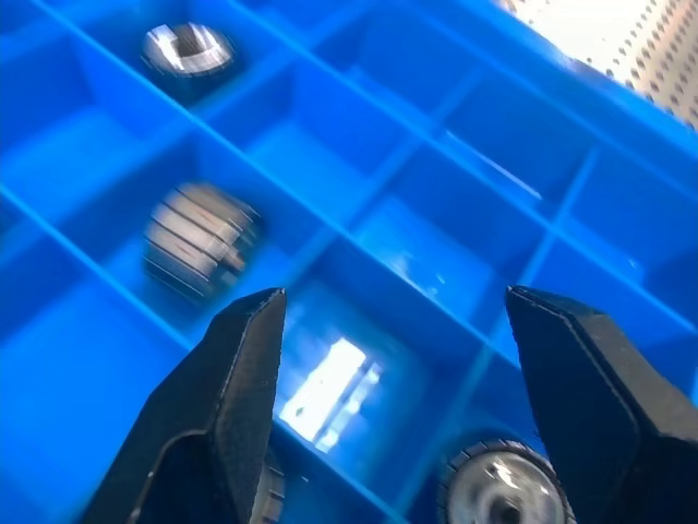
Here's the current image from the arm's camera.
[request] How much distance separates the camera from pixel [603, 87]?
A: 7.1 cm
B: 33.7 cm
C: 73.7 cm
D: 15.4 cm
[reply] D
[request] When you look at this picture and think about how far things are from the camera, which would you say is nearer, pixel [450, 342] or pixel [626, 134]?
A: pixel [626, 134]
B: pixel [450, 342]
[reply] B
[request] What's the camera depth reading for pixel [28, 380]?
A: 11.6 cm
B: 24.2 cm
[reply] A
[request] Tell me which of pixel [110, 235] and pixel [516, 298] is more distant from the lens.
A: pixel [110, 235]
B: pixel [516, 298]
[reply] A
[request] From the camera's point of view, is pixel [301, 359] more than 6.5 cm away?
A: Yes
B: No
[reply] A
[request] Next, the distance between pixel [301, 359] and pixel [28, 380].
A: 3.7 cm
B: 7.6 cm
[reply] B
